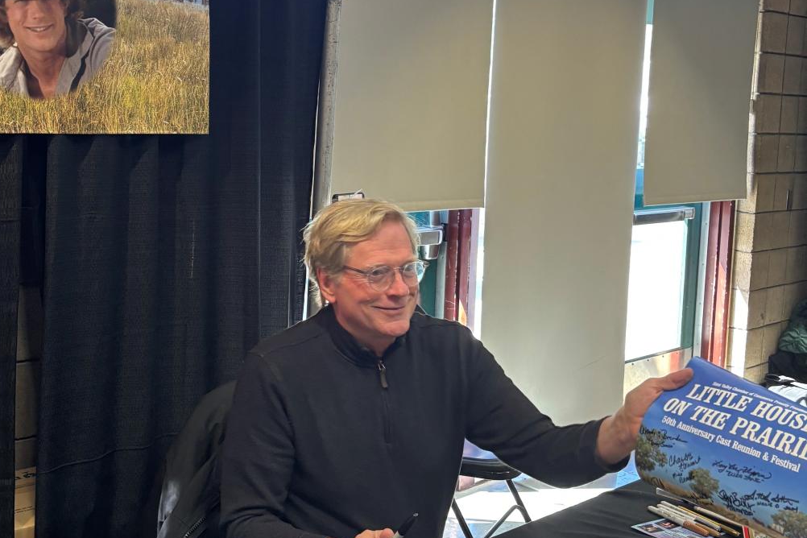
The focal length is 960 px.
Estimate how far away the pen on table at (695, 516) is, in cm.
175.6
